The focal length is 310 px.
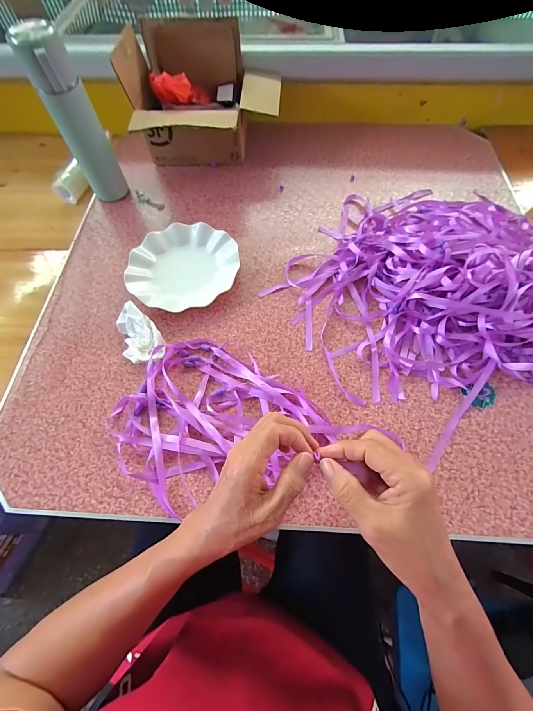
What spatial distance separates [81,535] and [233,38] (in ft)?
4.67

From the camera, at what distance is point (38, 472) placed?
0.39 m

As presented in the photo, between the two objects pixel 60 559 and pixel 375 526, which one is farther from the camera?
pixel 60 559

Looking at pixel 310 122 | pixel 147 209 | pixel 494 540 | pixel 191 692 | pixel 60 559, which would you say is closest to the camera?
pixel 191 692

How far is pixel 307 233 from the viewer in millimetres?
564

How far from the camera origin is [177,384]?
0.44m

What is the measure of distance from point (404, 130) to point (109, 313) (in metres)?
0.76

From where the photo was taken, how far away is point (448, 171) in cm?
63.5

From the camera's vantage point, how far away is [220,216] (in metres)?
0.58

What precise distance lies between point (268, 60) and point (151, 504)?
819mm

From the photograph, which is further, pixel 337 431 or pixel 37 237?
pixel 37 237

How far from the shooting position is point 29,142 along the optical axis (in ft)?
2.86

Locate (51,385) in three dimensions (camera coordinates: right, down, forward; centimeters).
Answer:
(-31.1, 4.4, 44.3)

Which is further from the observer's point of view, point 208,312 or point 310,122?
point 310,122

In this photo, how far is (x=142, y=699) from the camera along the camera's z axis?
21.5 centimetres

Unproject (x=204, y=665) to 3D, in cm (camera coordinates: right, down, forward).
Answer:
(-5.2, 26.4, 26.1)

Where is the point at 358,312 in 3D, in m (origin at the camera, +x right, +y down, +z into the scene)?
(0.146, -0.069, 0.488)

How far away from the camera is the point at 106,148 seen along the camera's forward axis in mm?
536

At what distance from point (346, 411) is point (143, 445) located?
27.5 cm

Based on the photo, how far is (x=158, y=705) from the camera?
21.4cm

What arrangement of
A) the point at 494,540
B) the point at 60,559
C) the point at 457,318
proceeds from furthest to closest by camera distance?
the point at 60,559 > the point at 457,318 > the point at 494,540

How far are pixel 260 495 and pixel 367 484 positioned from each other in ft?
0.31

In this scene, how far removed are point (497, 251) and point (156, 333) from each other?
51.7 centimetres
